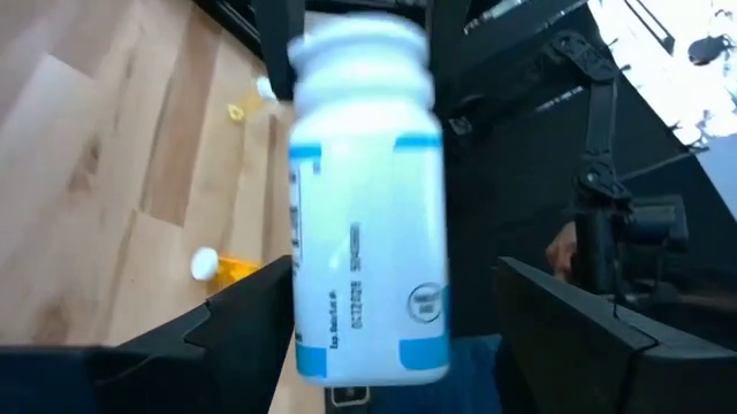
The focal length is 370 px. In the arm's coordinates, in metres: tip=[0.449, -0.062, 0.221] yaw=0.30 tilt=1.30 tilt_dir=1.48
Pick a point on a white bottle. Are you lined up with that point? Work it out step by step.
White bottle: at (364, 137)
Spot straight below the gripper: (57, 411)
Offset right in the image ≈ -0.042 m (measured parallel to the ground, though from here the point appears right of the landing spot)
Offset up in the image ≈ 0.008 m
Image right, in the arm's axes = (cos(yaw), sin(yaw)) = (cos(0.30), sin(0.30)) = (0.955, 0.296)
Image up, in the arm's axes = (-sin(yaw), cos(yaw)) = (-0.296, 0.955)
Move = offset right × image right + offset up × image up = -0.042 × (0.955, 0.296) + 0.008 × (-0.296, 0.955) = (-0.042, -0.005) m
Goal = tip + move = (0.449, -0.062) + (-0.042, -0.005) = (0.407, -0.067) m
Length of the move = √((-0.042)² + (-0.005)²) = 0.042 m
Lined up (within 0.02 m)? 0.042 ≥ 0.02, so no
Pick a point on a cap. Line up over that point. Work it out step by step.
Cap: at (203, 268)
Spot straight below the gripper: (57, 411)
Offset right in the image ≈ 0.045 m
Offset up in the image ≈ 0.117 m
Image right, in the arm's axes = (cos(yaw), sin(yaw)) = (cos(0.30), sin(0.30)) = (0.955, 0.296)
Image up, in the arm's axes = (-sin(yaw), cos(yaw)) = (-0.296, 0.955)
Move = offset right × image right + offset up × image up = 0.045 × (0.955, 0.296) + 0.117 × (-0.296, 0.955) = (0.008, 0.125) m
Goal = tip + move = (0.449, -0.062) + (0.008, 0.125) = (0.457, 0.063) m
Length of the move = √(0.008² + 0.125²) = 0.125 m
Already lined up (within 0.02 m)? 0.125 ≥ 0.02, so no
